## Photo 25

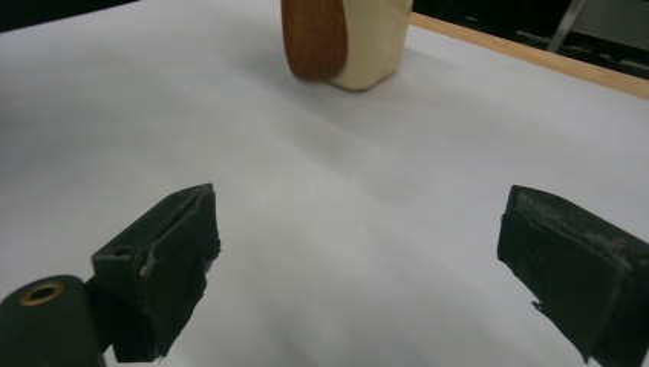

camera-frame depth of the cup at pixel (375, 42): 28.2cm
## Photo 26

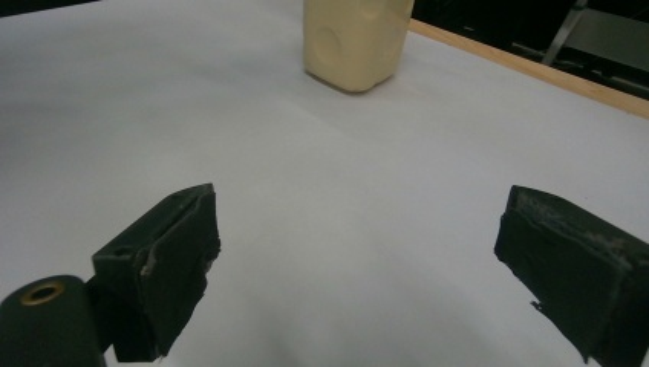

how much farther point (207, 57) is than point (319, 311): 18.5cm
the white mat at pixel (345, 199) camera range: 23.0cm
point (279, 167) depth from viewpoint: 24.8cm
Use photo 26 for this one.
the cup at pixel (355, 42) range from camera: 28.1cm
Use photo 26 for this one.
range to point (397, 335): 16.8cm
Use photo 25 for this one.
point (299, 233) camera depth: 20.7cm
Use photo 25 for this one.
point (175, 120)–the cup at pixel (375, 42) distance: 18.4cm
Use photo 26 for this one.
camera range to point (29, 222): 20.2cm
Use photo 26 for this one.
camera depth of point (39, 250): 18.9cm
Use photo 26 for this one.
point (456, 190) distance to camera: 24.2cm
